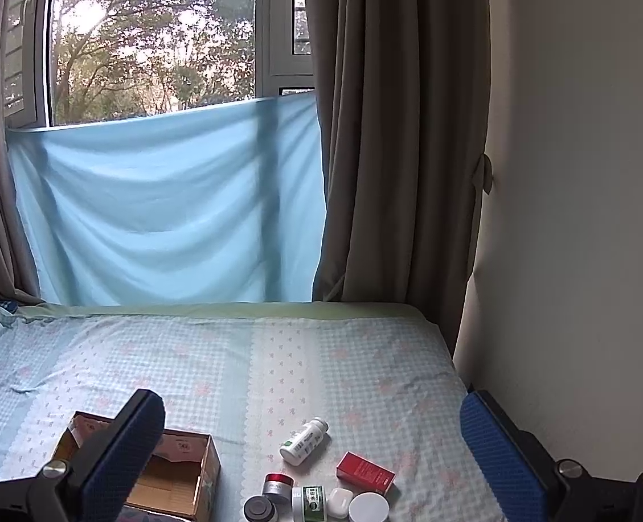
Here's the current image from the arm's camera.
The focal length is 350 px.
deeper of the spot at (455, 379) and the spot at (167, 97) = The spot at (167, 97)
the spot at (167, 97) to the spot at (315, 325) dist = 88.9 centimeters
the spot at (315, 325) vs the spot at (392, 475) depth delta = 43.3 centimeters
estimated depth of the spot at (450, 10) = 71.3 centimeters
